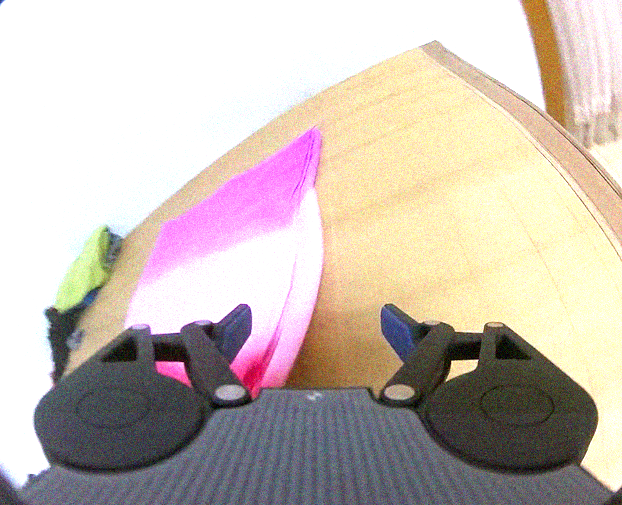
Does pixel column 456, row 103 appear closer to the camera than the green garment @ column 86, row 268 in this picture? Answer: Yep.
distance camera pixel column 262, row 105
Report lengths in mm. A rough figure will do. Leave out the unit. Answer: 606
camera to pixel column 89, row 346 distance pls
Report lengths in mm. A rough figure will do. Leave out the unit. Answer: 617
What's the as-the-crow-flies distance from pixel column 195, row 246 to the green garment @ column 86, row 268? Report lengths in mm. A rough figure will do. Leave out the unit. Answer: 704
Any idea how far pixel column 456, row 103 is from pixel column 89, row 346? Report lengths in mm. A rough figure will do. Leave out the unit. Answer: 966
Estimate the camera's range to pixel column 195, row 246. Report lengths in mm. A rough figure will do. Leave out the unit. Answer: 469
